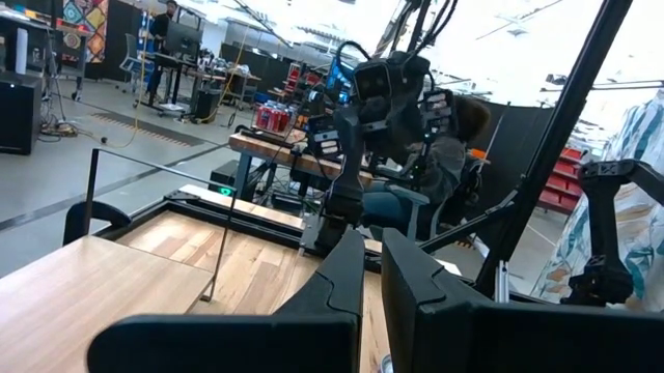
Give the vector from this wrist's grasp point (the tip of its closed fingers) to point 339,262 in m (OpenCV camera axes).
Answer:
(-0.009, -0.002, -0.031)

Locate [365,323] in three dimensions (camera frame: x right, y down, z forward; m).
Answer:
(0.053, 0.228, 0.566)

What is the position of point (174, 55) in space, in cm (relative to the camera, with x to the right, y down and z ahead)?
(-240.2, -202.0, 502.9)

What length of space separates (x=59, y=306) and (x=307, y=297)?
0.43 metres

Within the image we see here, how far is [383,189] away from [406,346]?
6.572ft

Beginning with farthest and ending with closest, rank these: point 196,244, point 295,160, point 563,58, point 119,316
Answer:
point 563,58
point 295,160
point 196,244
point 119,316

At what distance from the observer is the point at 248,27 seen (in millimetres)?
5079

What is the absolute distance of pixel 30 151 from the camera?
9.840 feet

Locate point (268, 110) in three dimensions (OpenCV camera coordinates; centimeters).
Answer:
(-37.9, -45.4, 193.1)

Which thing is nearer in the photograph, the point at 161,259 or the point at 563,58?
the point at 161,259

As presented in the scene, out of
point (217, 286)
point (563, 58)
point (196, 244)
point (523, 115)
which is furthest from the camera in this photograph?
point (563, 58)

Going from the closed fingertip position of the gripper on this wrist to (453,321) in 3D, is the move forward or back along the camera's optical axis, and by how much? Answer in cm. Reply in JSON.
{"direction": "back", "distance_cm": 5.8}

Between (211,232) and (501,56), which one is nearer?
(211,232)

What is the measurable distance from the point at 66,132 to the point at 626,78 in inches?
242.04

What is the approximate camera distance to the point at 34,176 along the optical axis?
8.652 feet

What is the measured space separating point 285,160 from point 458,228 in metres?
1.21

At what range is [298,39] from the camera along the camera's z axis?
5085 mm

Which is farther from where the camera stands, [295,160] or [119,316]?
[295,160]

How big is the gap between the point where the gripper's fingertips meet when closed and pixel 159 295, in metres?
0.40

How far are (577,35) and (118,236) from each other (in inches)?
206.92

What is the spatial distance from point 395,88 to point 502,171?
370.0 cm

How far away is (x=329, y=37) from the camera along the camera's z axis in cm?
502.6

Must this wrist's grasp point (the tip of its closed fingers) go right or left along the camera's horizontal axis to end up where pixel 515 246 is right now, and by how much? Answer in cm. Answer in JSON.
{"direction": "right", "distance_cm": 38.7}

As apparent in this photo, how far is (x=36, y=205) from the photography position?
2.27 metres

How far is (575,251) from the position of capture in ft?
7.81

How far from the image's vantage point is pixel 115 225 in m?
0.60

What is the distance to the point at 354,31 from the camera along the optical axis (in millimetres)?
4960
